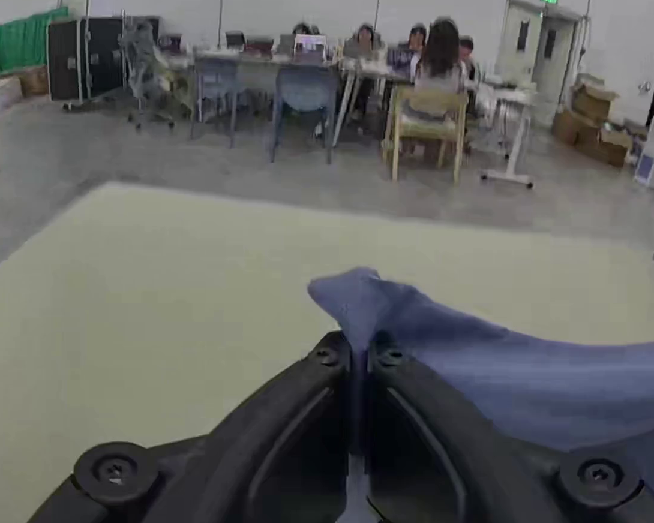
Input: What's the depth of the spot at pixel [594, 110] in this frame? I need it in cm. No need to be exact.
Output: 394
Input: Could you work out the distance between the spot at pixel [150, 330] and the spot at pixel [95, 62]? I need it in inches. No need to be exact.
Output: 190
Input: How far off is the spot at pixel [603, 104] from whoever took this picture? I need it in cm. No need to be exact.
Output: 385
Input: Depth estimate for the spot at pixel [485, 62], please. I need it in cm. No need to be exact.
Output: 428
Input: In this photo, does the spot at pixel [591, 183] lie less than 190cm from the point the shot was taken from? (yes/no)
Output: No.
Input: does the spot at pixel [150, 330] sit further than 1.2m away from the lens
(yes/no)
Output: No.
